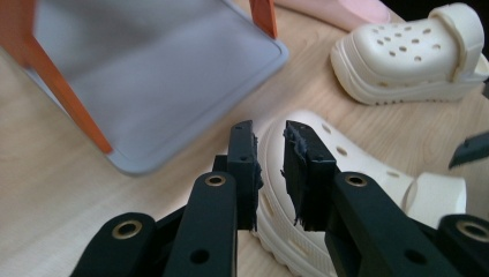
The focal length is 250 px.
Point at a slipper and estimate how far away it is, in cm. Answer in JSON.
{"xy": [414, 60], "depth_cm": 29.1}
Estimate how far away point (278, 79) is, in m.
0.307
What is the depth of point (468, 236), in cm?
5.6
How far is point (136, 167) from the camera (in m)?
0.201
